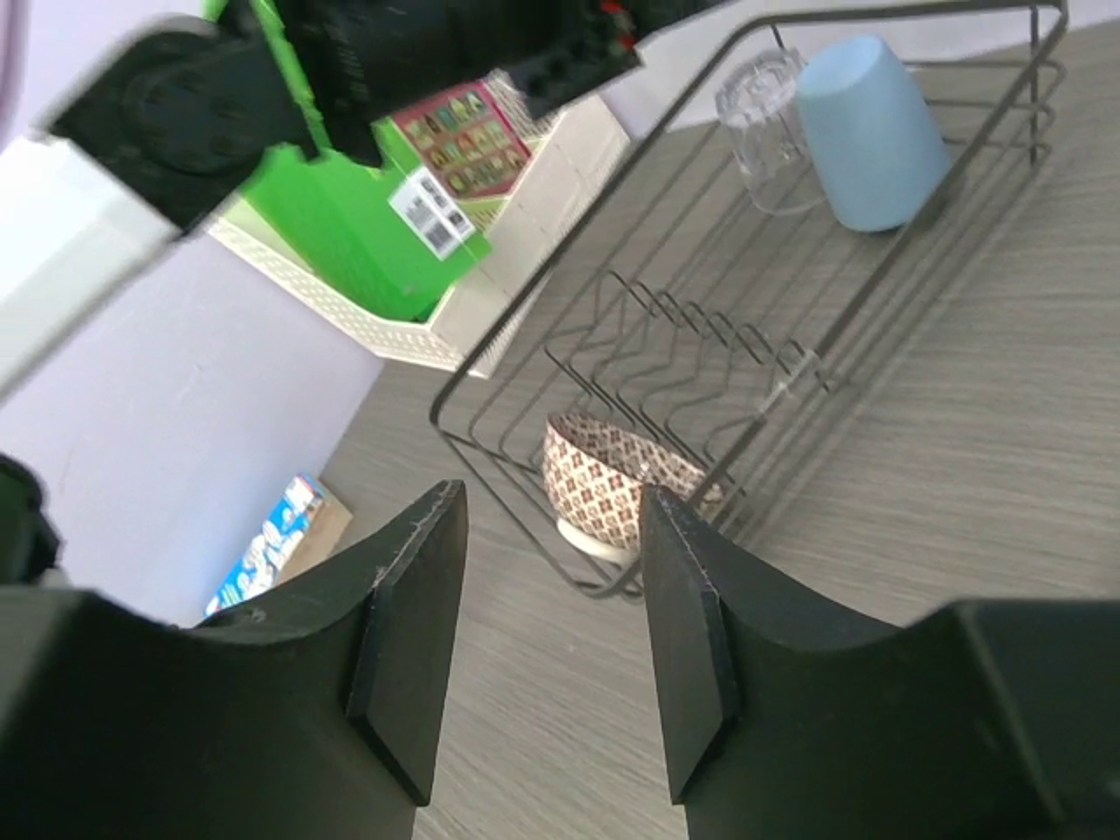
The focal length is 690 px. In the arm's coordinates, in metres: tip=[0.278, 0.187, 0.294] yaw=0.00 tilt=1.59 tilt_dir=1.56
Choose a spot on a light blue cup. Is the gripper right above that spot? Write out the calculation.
Light blue cup: pixel (872, 139)
Where the gripper would land: (910, 773)
Error right in the image ≈ 0.107 m (as if seen from straight overhead; perspective puts the point's pixel left of the landing spot)
Error up in the image ≈ 0.317 m
Image right, in the arm's axes = (cos(yaw), sin(yaw)) = (cos(0.00), sin(0.00)) = (1.000, 0.000)
Image up, in the arm's axes = (-sin(yaw), cos(yaw)) = (0.000, 1.000)
Move = error right * image right + error up * image up = 0.107 * (1.000, 0.000) + 0.317 * (0.000, 1.000) = (0.107, 0.317) m
Target = tip + move = (0.278, 0.187) + (0.107, 0.317) = (0.385, 0.504) m
Distance to move = sqrt(0.107^2 + 0.317^2) = 0.335 m
Lined up (within 0.02 m)? 0.335 >= 0.02, so no
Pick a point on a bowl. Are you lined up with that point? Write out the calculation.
Bowl: pixel (601, 464)
Where the gripper would land: (910, 773)
Error right in the image ≈ -0.082 m
Error up in the image ≈ 0.139 m
Image right, in the arm's axes = (cos(yaw), sin(yaw)) = (cos(0.00), sin(0.00)) = (1.000, 0.000)
Image up, in the arm's axes = (-sin(yaw), cos(yaw)) = (0.000, 1.000)
Move = error right * image right + error up * image up = -0.082 * (1.000, 0.000) + 0.139 * (0.000, 1.000) = (-0.082, 0.139) m
Target = tip + move = (0.278, 0.187) + (-0.082, 0.139) = (0.196, 0.326) m
Distance to move = sqrt((-0.082)^2 + 0.139^2) = 0.161 m
Lined up (within 0.02 m)? 0.161 >= 0.02, so no
